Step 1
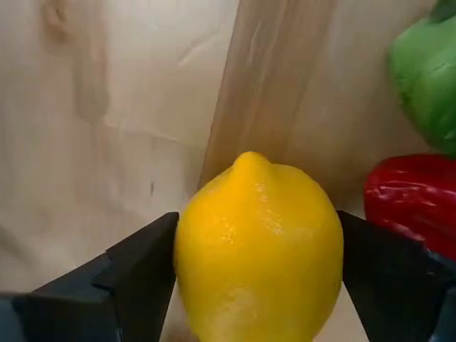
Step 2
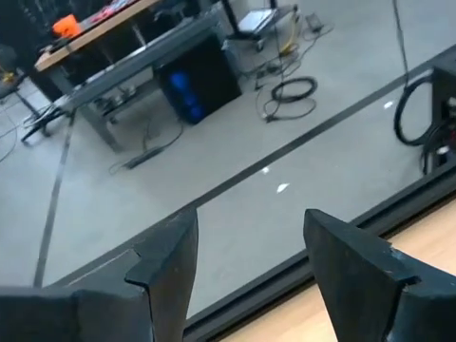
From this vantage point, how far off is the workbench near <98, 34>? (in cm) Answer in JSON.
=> {"value_cm": 209.1}
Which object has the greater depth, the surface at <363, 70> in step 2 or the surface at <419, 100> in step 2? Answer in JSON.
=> {"value": "surface at <363, 70> in step 2"}
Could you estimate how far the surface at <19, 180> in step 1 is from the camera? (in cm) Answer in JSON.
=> {"value_cm": 11.8}
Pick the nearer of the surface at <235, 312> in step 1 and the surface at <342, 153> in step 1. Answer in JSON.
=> {"value": "surface at <235, 312> in step 1"}
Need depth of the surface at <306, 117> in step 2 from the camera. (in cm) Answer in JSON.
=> {"value_cm": 181.2}
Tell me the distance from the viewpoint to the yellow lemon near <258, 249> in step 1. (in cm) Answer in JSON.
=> {"value_cm": 7.3}
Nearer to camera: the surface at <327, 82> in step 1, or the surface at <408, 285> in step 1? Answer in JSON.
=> {"value": "surface at <408, 285> in step 1"}
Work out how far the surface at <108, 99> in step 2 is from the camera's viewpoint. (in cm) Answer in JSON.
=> {"value_cm": 270.6}
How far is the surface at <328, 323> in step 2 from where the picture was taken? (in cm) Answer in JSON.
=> {"value_cm": 21.7}
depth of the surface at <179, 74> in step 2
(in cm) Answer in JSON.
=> {"value_cm": 210.4}
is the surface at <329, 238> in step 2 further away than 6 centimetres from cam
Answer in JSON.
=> {"value": true}
